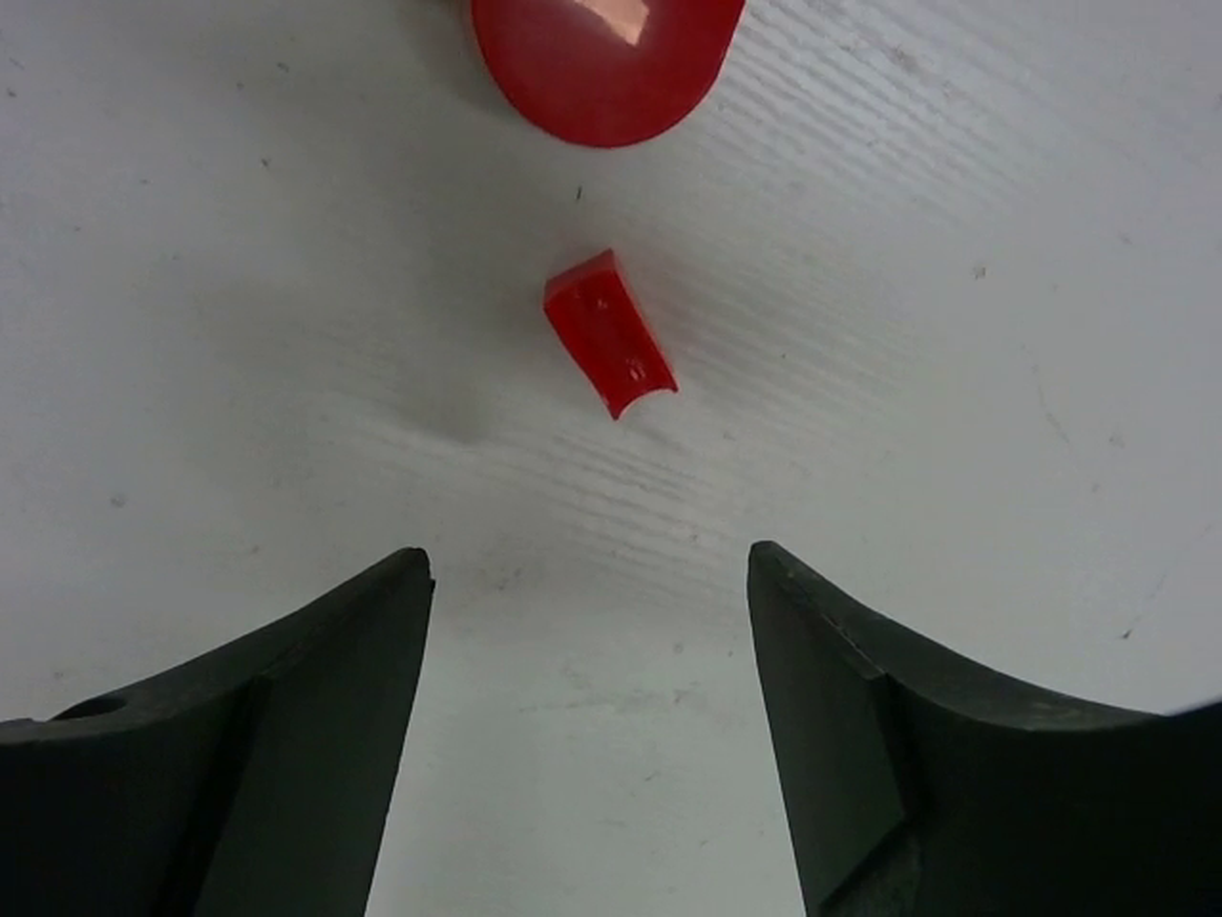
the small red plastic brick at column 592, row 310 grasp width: 0.7 inches
